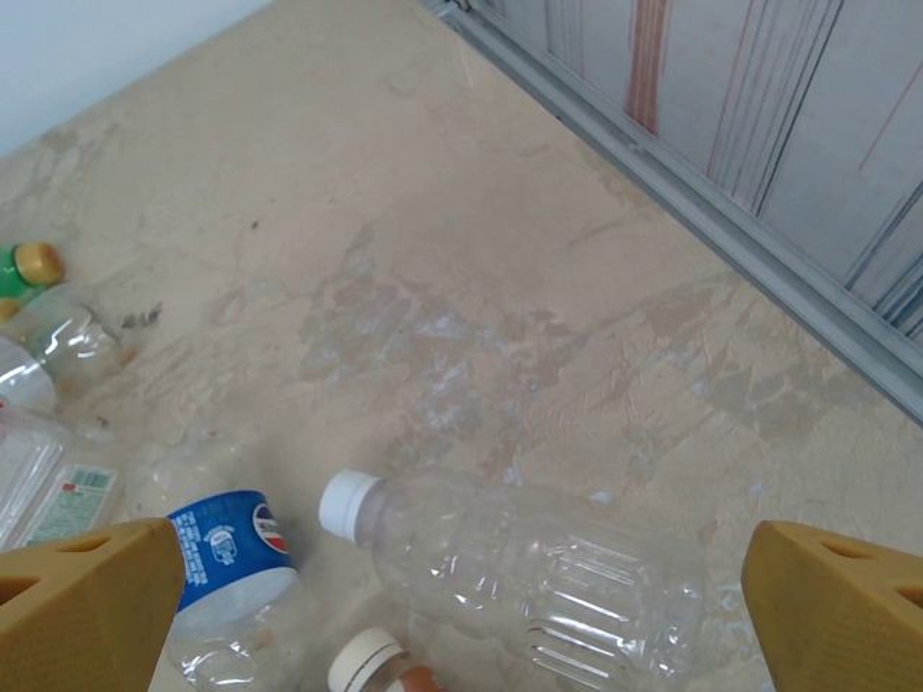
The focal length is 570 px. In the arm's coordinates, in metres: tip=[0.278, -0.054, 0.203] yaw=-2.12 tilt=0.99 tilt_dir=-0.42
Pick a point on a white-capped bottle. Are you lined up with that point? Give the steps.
White-capped bottle: pixel (592, 597)
Where the gripper would land if lowered straight down: (537, 607)
Error right in the image ≈ 0.020 m
Error up in the image ≈ 0.003 m
Image right, in the arm's axes = (cos(yaw), sin(yaw)) = (cos(-2.12), sin(-2.12)) = (-0.522, -0.853)
Image up, in the arm's axes = (-sin(yaw), cos(yaw)) = (0.853, -0.522)
Move = error right × image right + error up × image up = 0.020 × (-0.522, -0.853) + 0.003 × (0.853, -0.522) = (-0.008, -0.019) m
Target = tip + move = (0.278, -0.054) + (-0.008, -0.019) = (0.270, -0.073) m
Distance to move = √((-0.008)² + (-0.019)²) = 0.021 m
Lined up (within 0.02 m)? 0.021 ≥ 0.02, so no
